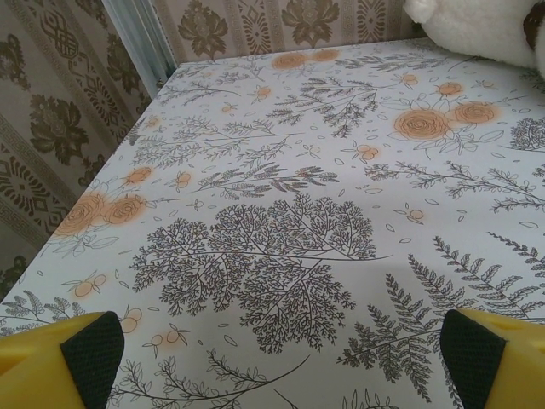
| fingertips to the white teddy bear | Right by 17.1 cm; up by 8.2 cm; forward by 21.8 cm |
